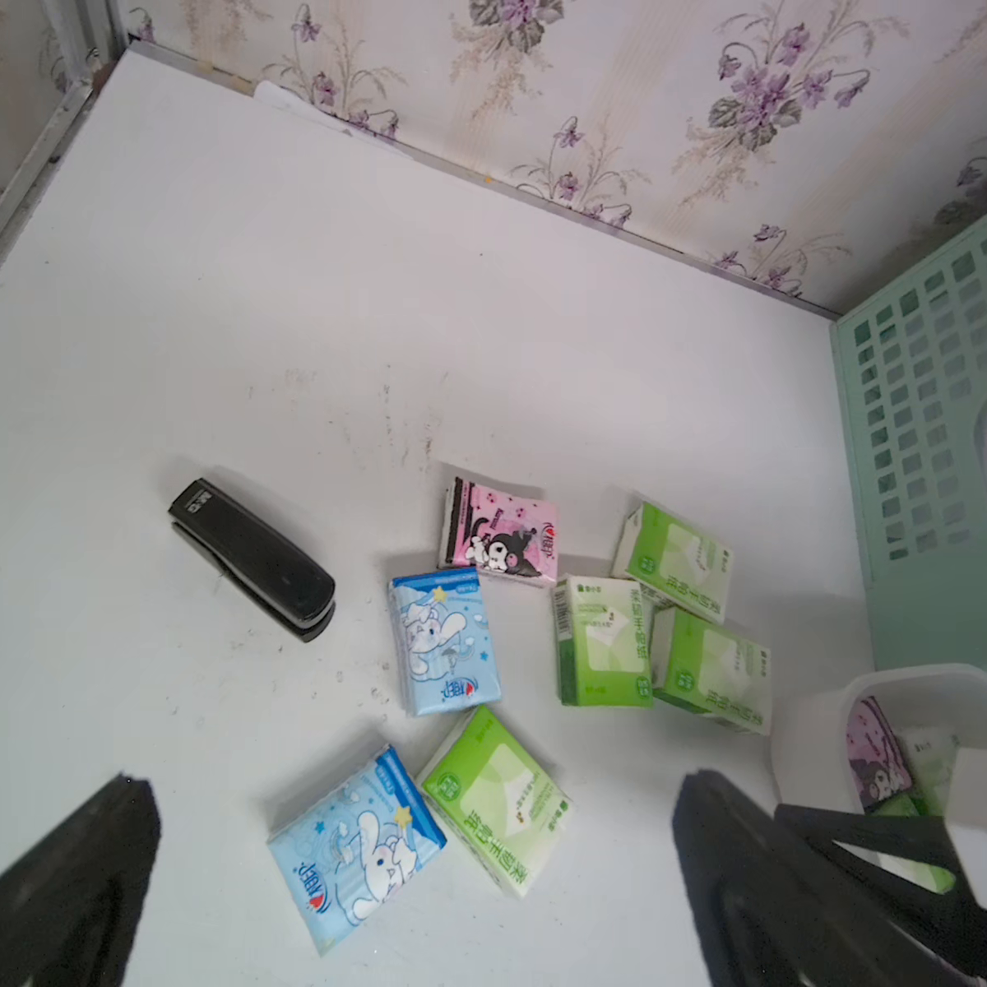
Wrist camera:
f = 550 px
1. width of the pink pack at (498, 533)? A rough figure will do.
49 millimeters.
2. Which object is longer along its longest side, the pink pack at (498, 533) or the black stapler at (255, 560)?
The black stapler.
3. Please tell me the depth of the pink pack at (498, 533) as seen from the camera. A rough figure will do.
349 millimeters.
4. What's the depth of the black stapler at (255, 560) in this frame? A rough figure will do.
294 millimeters.
